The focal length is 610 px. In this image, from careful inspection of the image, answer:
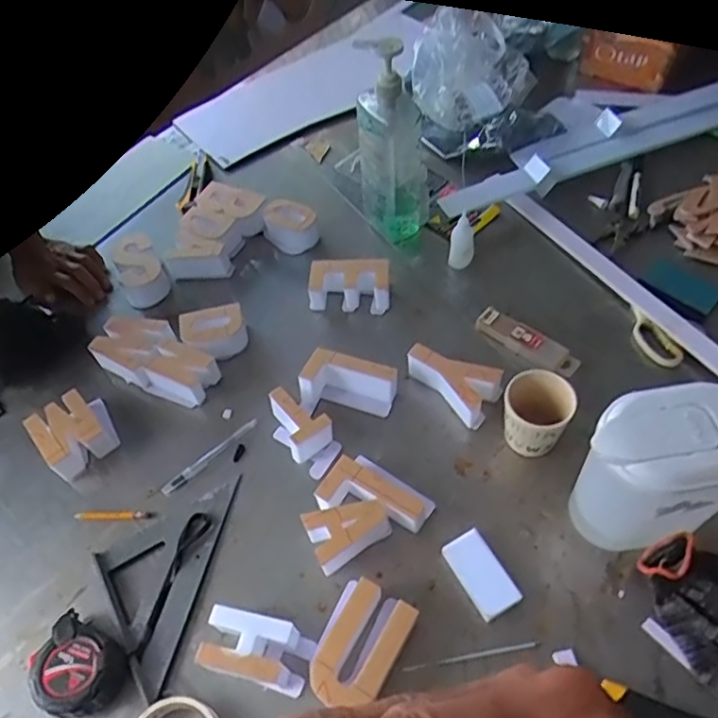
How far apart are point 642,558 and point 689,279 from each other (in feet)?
1.420

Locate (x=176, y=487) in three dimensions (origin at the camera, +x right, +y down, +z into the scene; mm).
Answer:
(-222, 155, 739)

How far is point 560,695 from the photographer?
156 mm

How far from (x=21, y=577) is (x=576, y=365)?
71.4cm

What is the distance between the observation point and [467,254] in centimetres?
91.0

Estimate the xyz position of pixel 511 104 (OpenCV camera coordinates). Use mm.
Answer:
(290, -483, 1156)

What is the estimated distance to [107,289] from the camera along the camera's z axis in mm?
964

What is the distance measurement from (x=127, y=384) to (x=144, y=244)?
10.08 inches

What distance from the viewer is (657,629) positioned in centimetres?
60.0

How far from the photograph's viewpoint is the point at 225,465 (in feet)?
2.478

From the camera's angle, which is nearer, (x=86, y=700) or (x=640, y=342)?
(x=86, y=700)

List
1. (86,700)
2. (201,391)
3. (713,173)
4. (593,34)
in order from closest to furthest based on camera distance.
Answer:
(86,700) → (201,391) → (713,173) → (593,34)

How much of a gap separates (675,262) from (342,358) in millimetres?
523

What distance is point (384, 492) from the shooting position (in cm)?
66.6

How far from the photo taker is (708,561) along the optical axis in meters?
0.614

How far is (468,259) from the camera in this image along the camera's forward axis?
0.913 m

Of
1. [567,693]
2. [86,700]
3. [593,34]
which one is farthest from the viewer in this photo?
[593,34]

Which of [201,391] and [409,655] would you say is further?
[201,391]

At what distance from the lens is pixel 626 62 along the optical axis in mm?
1275

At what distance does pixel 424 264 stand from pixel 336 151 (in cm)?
34.7

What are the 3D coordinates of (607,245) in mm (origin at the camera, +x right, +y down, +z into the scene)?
(387, -177, 946)

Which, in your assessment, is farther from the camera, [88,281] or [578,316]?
[88,281]

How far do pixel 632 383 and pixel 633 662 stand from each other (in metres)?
0.355
